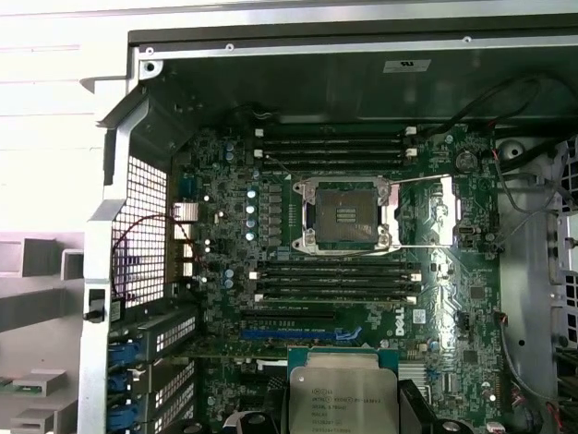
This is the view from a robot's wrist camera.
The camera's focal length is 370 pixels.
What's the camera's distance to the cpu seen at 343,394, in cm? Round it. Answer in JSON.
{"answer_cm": 14}

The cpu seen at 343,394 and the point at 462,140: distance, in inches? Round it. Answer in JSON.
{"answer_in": 11}

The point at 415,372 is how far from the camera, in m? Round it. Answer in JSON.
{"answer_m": 0.33}

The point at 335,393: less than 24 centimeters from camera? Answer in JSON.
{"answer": true}

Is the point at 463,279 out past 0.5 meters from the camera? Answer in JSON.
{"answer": false}

